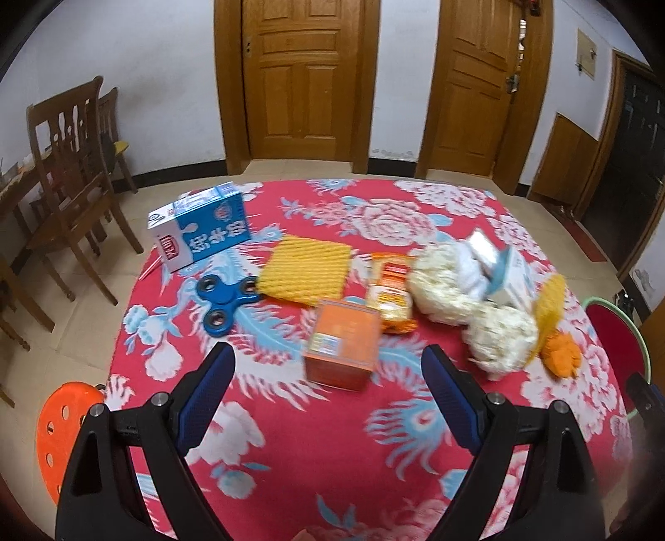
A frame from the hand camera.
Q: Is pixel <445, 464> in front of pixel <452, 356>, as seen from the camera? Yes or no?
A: Yes.
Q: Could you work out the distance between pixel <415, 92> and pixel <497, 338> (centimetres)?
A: Just about 167 cm.
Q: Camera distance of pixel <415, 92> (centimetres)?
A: Close to 123 cm.
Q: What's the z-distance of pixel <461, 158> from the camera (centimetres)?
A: Around 179 cm.
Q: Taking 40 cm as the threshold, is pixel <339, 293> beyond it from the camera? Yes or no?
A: No.
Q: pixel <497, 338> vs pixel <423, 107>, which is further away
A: That would be pixel <423, 107>.
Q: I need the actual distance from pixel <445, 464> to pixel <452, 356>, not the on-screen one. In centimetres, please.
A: Just about 9 cm.
